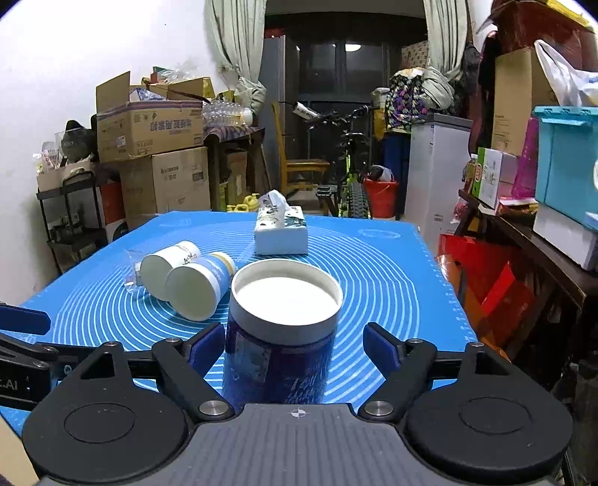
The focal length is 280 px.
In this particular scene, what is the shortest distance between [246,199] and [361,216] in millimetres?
1188

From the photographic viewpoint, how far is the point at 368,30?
7.327 feet

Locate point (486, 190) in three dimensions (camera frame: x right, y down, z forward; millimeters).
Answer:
(700, -271, 846)

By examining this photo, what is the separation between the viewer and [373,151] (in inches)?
97.42

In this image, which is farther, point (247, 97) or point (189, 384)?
point (247, 97)

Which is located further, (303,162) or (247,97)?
(303,162)

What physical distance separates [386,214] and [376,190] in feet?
0.68

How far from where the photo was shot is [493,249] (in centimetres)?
84.1

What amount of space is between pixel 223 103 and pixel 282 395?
159.3 centimetres

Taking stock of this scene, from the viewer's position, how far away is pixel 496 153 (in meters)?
0.75

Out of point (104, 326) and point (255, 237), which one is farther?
point (255, 237)

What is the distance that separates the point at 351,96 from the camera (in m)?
2.64

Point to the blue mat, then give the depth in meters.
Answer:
(392,269), 0.425 meters

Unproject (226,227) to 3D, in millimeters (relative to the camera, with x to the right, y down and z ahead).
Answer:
(-163, -78, 609)

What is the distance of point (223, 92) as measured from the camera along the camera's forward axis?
1749 mm

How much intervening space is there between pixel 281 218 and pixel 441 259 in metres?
0.47

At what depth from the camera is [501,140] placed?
0.78m

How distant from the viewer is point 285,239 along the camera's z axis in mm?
461
